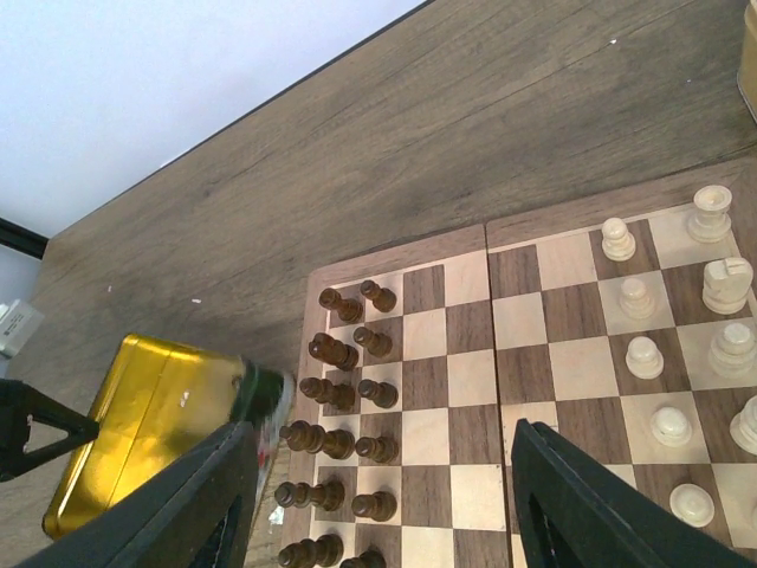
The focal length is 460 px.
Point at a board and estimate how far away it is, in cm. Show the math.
Location: (509, 328)
Opposite edges: (301, 363), (701, 363)
Apparent size = 701 - 301 = 400 px
Physical size ≈ 23.7 cm
Depth = focal length · physical size / apparent size = 460 · 23.7 / 400 = 27.3 cm
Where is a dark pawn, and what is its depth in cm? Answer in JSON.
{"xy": [382, 296], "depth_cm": 30.2}
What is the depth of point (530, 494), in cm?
8.3
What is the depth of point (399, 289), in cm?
31.2
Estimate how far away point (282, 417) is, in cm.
34.4
